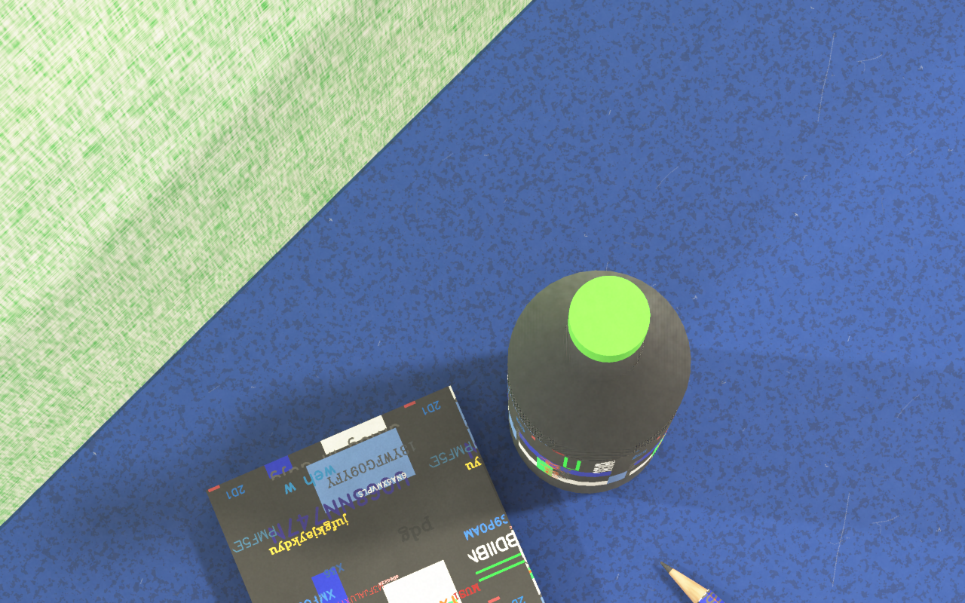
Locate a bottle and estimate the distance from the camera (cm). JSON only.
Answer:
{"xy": [595, 379], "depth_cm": 99.4}

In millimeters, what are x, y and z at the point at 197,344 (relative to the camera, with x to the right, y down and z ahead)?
(-140, 21, 1241)

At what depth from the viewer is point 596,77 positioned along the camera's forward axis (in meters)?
1.261

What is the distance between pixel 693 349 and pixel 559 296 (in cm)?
21.9

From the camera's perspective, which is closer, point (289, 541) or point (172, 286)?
point (289, 541)

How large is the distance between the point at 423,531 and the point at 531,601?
6.1 cm

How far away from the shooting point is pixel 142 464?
1.232 meters

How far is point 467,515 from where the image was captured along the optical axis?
1.203 m

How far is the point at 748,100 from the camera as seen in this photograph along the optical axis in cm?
125.8

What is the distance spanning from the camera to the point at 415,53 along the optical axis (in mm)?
1849

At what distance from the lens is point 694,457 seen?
4.032ft

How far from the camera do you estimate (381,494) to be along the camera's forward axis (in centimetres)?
120.5

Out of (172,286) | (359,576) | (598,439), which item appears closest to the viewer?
(598,439)

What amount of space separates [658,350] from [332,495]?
0.249 metres

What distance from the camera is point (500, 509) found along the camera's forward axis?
1.203 metres

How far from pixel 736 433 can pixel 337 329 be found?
201 mm

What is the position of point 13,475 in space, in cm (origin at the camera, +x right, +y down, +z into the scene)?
(-34.5, 12.8, 186.6)
